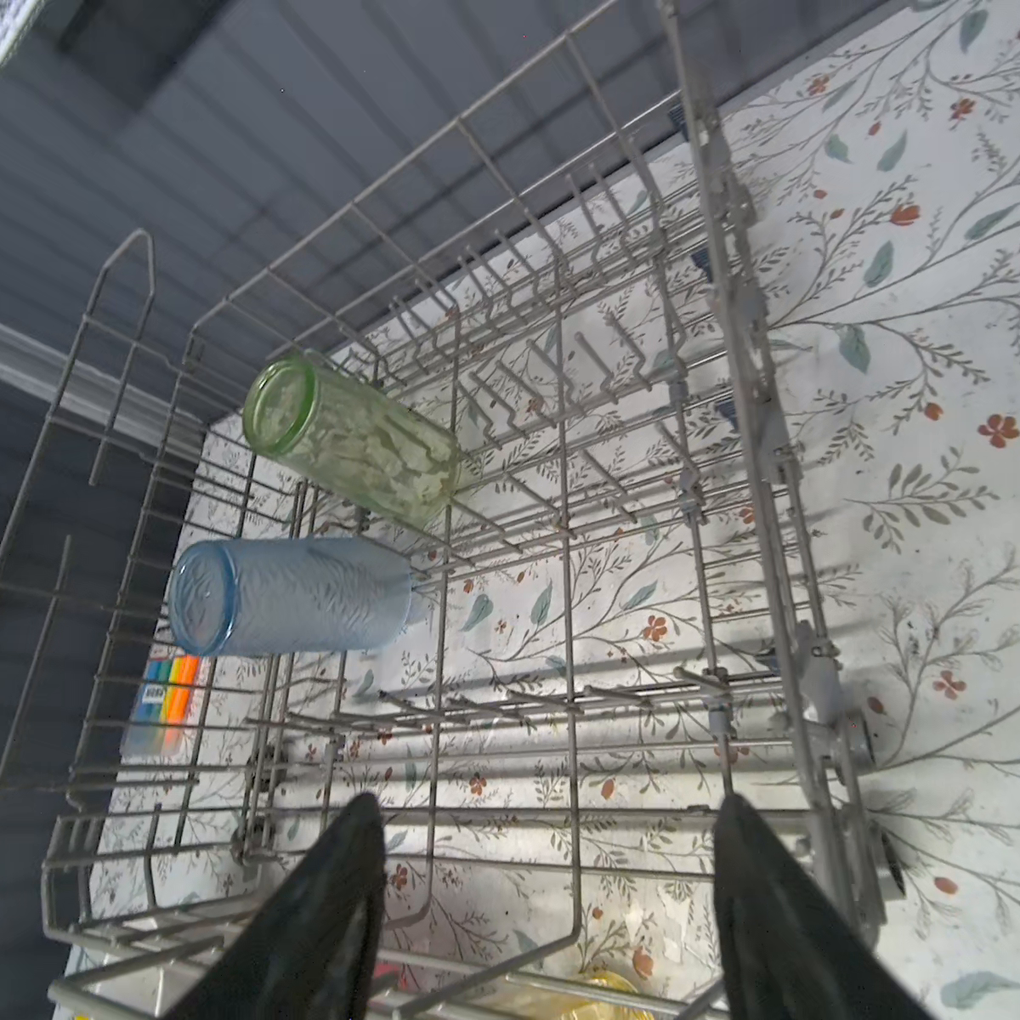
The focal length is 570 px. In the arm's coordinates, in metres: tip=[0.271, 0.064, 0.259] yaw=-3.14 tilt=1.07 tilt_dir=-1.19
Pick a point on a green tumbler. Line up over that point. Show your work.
Green tumbler: at (320, 422)
Spot straight below the gripper: (824, 816)
Gap right in the image ≈ -0.214 m
Gap up in the image ≈ 0.201 m
Image right, in the arm's axes = (cos(yaw), sin(yaw)) = (cos(-3.14), sin(-3.14)) = (-1.000, -0.002)
Image up, in the arm's axes = (-sin(yaw), cos(yaw)) = (0.002, -1.000)
Move = gap right × image right + gap up × image up = -0.214 × (-1.000, -0.002) + 0.201 × (0.002, -1.000) = (0.214, -0.201) m
Goal = tip + move = (0.271, 0.064) + (0.214, -0.201) = (0.485, -0.137) m
Length of the move = √(0.214² + (-0.201)²) = 0.294 m
Lined up already (within 0.02 m)? 0.294 ≥ 0.02, so no
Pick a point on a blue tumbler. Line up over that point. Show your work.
Blue tumbler: at (263, 597)
Spot straight below the gripper: (824, 816)
Gap right in the image ≈ -0.268 m
Gap up in the image ≈ 0.113 m
Image right, in the arm's axes = (cos(yaw), sin(yaw)) = (cos(-3.14), sin(-3.14)) = (-1.000, -0.002)
Image up, in the arm's axes = (-sin(yaw), cos(yaw)) = (0.002, -1.000)
Move = gap right × image right + gap up × image up = -0.268 × (-1.000, -0.002) + 0.113 × (0.002, -1.000) = (0.268, -0.112) m
Goal = tip + move = (0.271, 0.064) + (0.268, -0.112) = (0.539, -0.048) m
Length of the move = √(0.268² + (-0.112)²) = 0.290 m
Lined up already (within 0.02 m)? 0.290 ≥ 0.02, so no
